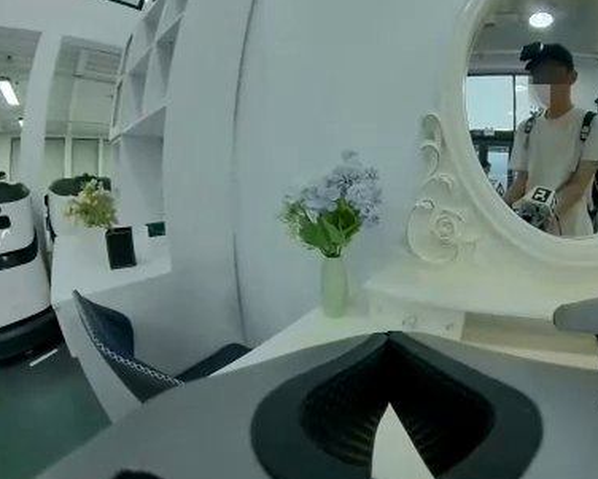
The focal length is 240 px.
Input: Compare the surface at (404,349) with the surface at (193,314): which one is closer to the camera?
Output: the surface at (404,349)
Input: Please report the distance between the lens and the surface at (307,202).
Output: roughly 386 mm
Input: distance from camera to the surface at (479,369)?
Output: roughly 60 mm
Input: Next, the distance between the surface at (210,207) and the surface at (193,314).
Output: roughly 364 mm
